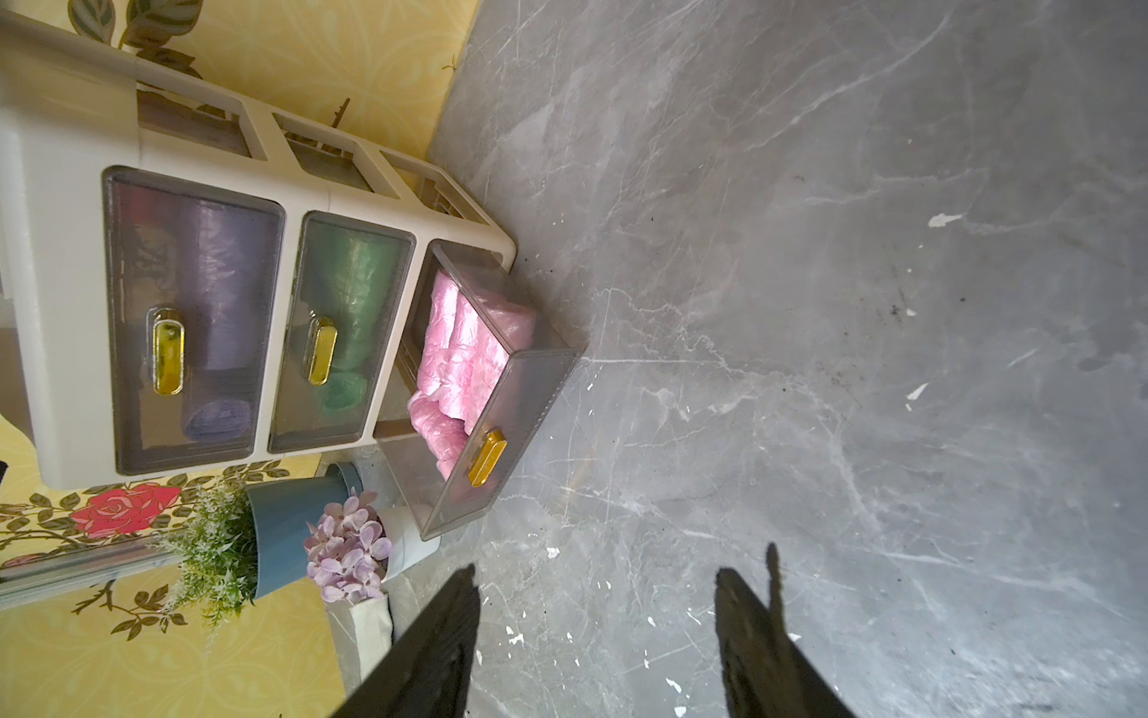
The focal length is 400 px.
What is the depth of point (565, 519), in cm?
31.6
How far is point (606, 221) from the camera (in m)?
0.286
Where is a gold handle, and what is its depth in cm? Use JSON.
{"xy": [492, 450], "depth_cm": 28.9}
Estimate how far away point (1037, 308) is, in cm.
15.1
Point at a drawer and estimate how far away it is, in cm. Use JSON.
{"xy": [193, 237], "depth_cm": 21.0}
